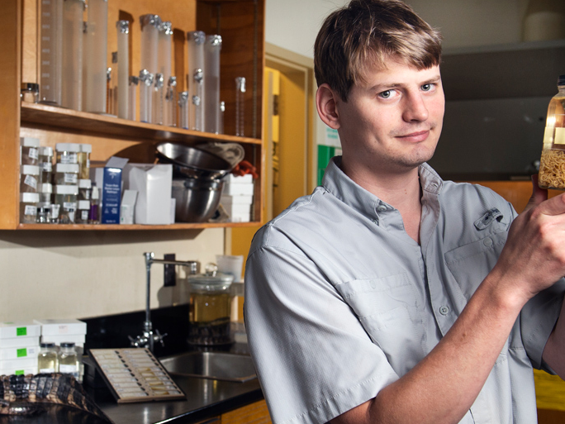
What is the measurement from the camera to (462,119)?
5153mm

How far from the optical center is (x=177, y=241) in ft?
10.4

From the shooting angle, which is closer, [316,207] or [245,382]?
[316,207]

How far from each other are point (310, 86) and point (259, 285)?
343 cm

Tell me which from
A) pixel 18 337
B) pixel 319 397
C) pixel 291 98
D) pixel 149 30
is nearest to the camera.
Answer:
pixel 319 397

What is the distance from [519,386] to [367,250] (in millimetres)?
315

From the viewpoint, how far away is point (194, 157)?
2.83 metres

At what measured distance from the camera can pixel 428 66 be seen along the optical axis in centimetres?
106

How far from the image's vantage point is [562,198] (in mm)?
848

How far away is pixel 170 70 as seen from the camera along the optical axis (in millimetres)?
2722

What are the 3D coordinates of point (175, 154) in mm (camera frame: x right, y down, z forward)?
(-403, -214, 2765)

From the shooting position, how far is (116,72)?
2.64m

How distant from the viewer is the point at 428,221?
117cm

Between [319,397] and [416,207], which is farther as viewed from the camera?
[416,207]

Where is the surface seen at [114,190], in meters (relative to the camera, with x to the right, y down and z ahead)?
(-0.55, -0.07, 2.38)

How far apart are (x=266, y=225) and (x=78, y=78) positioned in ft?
4.55

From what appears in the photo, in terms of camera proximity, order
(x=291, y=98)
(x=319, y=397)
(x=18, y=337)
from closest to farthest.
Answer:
(x=319, y=397)
(x=18, y=337)
(x=291, y=98)

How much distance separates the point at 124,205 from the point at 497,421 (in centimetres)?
164

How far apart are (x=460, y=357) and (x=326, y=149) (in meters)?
3.77

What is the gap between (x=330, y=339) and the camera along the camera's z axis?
96 cm

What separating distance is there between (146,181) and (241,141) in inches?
22.3

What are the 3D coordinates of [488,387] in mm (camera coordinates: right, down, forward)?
(291, 249, 1059)

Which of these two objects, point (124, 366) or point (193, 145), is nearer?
point (124, 366)
